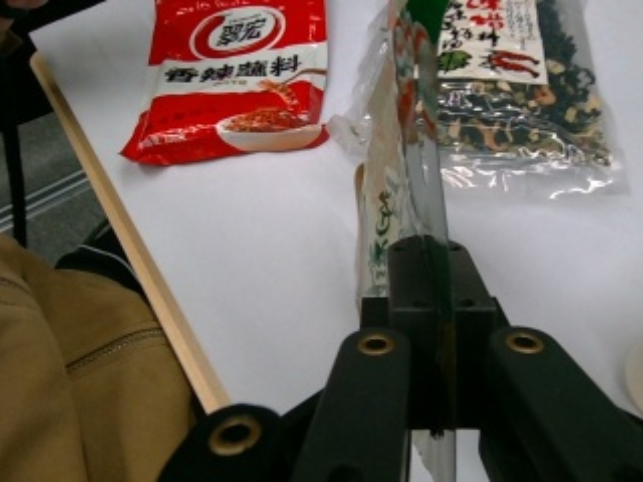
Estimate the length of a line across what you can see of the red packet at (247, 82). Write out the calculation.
Actual size ≈ 14.5 cm
Edge pixels: (149, 82), (324, 82)
Size in pixels = 324 - 149 = 175 px
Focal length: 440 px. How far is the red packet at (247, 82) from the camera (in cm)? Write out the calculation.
Distance = focal length * actual size / size in pixels = 440 * 14.5 / 175 = 36.5 cm
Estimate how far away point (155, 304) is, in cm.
27.0
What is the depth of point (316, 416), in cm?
5.6
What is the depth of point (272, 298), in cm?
25.6
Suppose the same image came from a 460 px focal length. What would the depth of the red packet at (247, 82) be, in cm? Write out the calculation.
Distance = focal length * actual size / size in pixels = 460 * 14.5 / 175 = 38.1 cm
